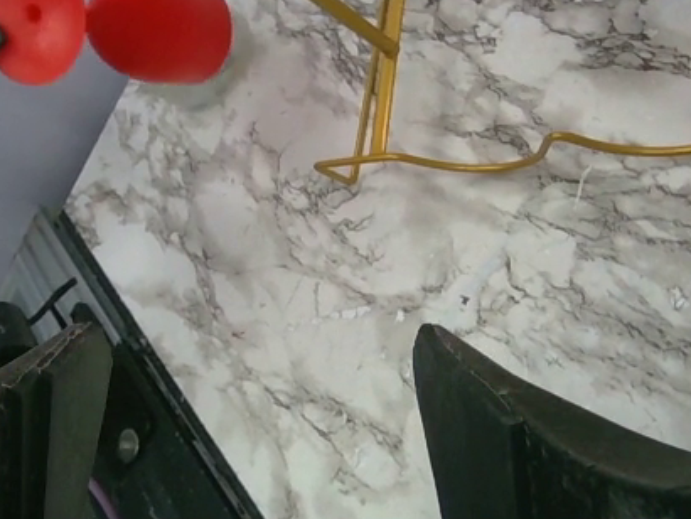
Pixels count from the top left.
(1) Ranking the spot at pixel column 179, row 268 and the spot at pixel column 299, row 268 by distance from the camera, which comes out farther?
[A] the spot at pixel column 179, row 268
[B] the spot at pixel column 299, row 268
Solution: A
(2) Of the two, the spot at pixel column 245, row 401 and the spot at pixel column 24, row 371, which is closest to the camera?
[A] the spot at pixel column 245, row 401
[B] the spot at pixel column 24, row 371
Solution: B
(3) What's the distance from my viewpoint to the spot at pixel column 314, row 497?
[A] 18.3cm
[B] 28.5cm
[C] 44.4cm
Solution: C
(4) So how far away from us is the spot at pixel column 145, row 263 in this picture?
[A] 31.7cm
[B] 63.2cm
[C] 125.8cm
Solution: B
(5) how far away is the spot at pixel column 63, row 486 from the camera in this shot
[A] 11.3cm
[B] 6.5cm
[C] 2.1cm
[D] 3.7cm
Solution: A
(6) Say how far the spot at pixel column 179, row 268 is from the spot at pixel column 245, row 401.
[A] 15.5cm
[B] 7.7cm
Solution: A
